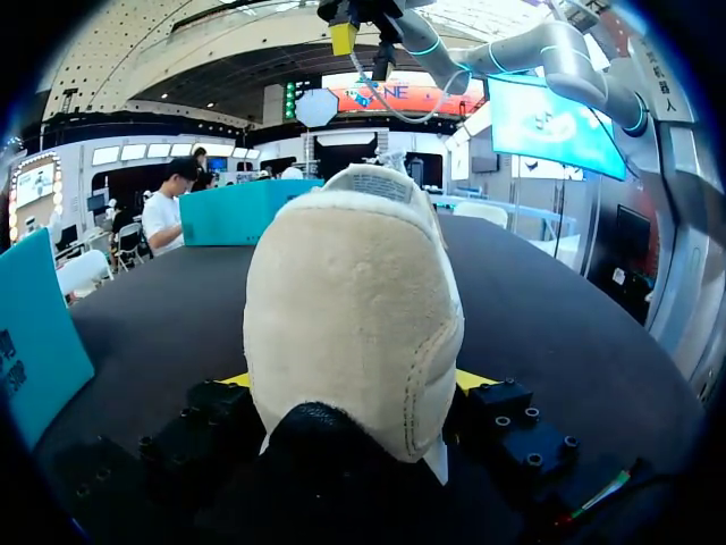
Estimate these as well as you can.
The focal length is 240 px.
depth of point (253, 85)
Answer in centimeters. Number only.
484.7
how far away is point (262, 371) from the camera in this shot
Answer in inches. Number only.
2.6
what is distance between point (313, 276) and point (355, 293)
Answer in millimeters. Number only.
12
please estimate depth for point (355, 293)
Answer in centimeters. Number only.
6.1
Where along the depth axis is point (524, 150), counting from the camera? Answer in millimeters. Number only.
1162
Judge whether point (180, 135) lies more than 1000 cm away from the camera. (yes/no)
no
